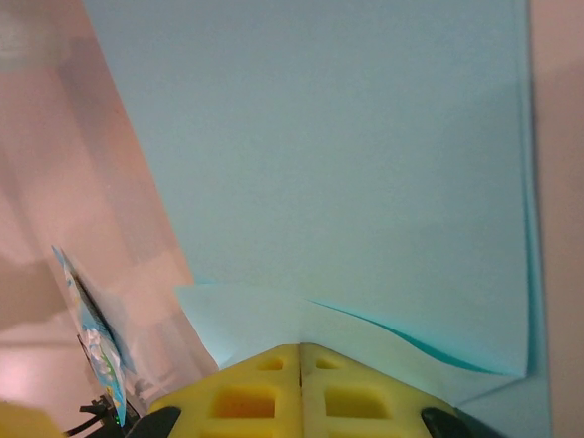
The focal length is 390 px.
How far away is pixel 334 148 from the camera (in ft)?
0.21

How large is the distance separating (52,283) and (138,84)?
671 mm

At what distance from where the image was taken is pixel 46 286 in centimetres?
64.9

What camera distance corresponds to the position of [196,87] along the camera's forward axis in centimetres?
8.6

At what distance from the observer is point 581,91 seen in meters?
0.04

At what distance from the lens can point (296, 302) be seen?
0.286ft

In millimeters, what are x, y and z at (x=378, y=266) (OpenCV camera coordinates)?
(14, 8, 65)

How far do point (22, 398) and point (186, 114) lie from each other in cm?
74.6

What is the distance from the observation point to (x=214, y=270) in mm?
113

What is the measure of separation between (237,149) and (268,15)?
0.03 m

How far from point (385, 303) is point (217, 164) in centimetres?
4.9

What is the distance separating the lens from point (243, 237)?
0.10m

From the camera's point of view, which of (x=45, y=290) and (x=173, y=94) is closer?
(x=173, y=94)

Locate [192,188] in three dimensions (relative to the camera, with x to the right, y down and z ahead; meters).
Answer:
(-0.026, -0.008, 0.105)

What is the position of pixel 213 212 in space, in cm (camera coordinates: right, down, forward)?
(-2.0, -0.2, 10.1)

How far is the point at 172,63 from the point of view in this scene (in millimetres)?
89

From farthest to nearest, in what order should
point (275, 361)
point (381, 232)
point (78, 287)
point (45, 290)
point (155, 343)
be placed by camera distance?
1. point (45, 290)
2. point (78, 287)
3. point (155, 343)
4. point (275, 361)
5. point (381, 232)

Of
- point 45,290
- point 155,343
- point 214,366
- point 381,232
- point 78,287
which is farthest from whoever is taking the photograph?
point 45,290

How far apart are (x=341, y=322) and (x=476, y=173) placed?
42 millimetres

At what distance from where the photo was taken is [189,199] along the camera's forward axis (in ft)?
0.35

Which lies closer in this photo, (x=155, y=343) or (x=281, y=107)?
(x=281, y=107)

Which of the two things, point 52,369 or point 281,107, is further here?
point 52,369

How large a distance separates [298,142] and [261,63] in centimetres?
1.5
